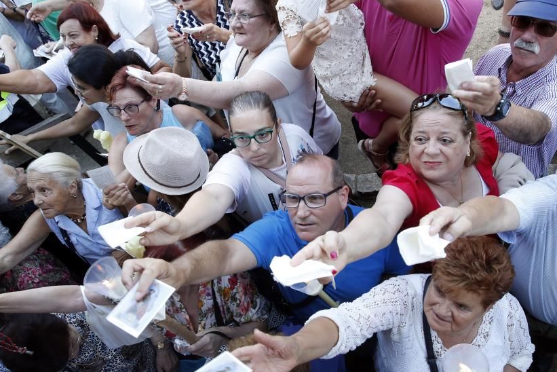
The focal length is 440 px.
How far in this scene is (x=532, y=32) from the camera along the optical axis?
235 cm

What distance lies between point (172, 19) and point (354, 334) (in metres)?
3.69

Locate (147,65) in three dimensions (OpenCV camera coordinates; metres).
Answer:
(-1.00, -0.93, 3.50)

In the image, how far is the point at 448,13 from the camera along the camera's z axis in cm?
231

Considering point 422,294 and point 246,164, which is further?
point 246,164

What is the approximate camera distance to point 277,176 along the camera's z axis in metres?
2.65

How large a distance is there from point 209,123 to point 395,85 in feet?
4.76

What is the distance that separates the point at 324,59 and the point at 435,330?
5.52ft

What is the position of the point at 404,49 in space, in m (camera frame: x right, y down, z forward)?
(0.76, -0.82, 2.66)

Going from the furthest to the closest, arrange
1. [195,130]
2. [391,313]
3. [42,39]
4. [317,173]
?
[42,39] > [195,130] > [317,173] > [391,313]

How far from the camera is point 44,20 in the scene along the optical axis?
4706 mm

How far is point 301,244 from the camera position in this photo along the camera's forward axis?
2.31m

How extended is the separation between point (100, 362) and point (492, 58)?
9.53 ft

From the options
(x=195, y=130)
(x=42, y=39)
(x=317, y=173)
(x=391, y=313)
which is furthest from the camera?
(x=42, y=39)

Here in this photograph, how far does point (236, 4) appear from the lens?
297 centimetres

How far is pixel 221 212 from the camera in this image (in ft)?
7.65

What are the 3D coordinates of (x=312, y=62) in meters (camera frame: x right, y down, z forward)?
(0.22, -0.80, 2.88)

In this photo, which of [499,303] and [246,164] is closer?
[499,303]

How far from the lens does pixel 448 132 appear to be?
6.91 ft

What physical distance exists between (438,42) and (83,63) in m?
2.33

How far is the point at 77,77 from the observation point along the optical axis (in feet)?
10.5

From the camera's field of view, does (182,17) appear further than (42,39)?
No

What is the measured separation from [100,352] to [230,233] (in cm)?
96
